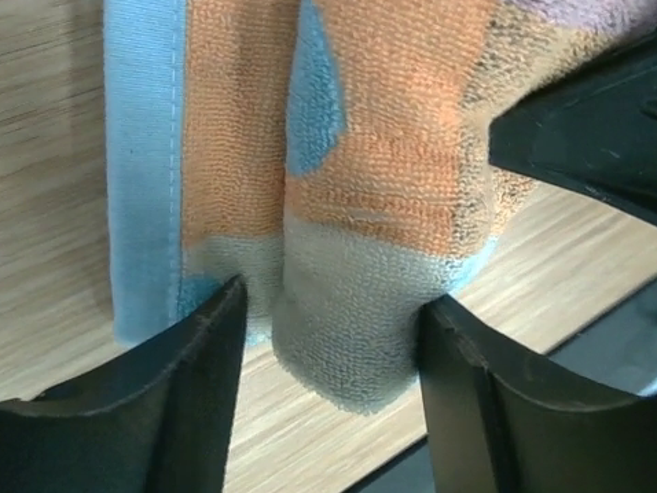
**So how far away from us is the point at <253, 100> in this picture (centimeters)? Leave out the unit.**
12.8

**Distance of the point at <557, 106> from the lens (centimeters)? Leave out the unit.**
11.4

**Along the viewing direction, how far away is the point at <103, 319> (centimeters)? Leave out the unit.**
14.3

